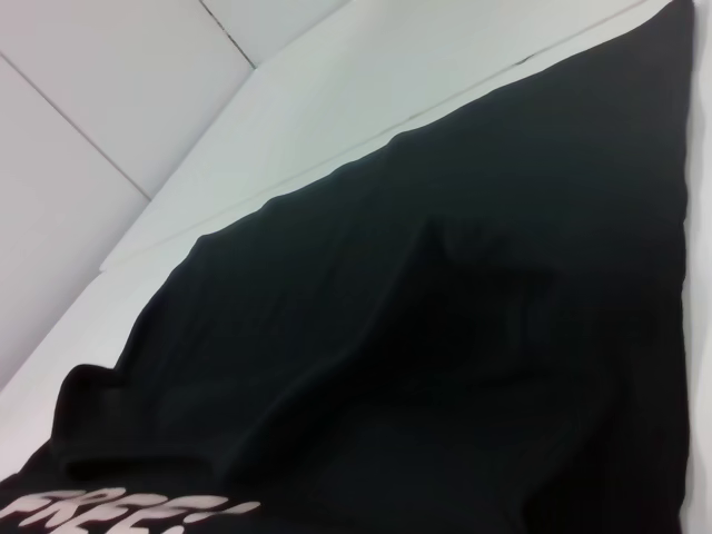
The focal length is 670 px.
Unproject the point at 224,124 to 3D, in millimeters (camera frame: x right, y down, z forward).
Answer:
(-236, -248, 1151)

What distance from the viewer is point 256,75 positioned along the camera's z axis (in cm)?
127.1

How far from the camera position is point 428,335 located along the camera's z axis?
0.353m

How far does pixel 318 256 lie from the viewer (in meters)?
0.506

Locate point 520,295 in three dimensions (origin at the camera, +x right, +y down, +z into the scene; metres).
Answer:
(0.077, 0.013, 0.332)

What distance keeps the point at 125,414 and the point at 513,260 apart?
1.104ft

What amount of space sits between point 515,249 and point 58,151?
33.95 inches

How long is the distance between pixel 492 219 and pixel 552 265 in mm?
68

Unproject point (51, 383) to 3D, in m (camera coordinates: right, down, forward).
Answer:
(-0.336, 0.123, 0.734)

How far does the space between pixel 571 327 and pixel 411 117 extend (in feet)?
1.166

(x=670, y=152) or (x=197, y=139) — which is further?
(x=197, y=139)

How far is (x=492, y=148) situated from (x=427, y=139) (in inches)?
3.46

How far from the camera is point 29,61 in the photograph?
39.25 inches

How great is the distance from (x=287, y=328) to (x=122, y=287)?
17.29 inches

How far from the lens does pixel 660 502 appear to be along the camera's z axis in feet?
0.744

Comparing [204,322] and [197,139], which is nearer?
[204,322]

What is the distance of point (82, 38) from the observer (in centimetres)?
106.5

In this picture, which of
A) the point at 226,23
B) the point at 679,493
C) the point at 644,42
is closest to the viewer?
the point at 679,493

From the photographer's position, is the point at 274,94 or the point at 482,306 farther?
the point at 274,94

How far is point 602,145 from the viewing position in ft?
1.239

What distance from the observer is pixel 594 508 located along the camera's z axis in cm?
23.6

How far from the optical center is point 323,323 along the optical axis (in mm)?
444

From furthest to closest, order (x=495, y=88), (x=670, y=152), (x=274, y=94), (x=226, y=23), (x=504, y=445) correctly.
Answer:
(x=226, y=23) > (x=274, y=94) > (x=495, y=88) > (x=670, y=152) > (x=504, y=445)
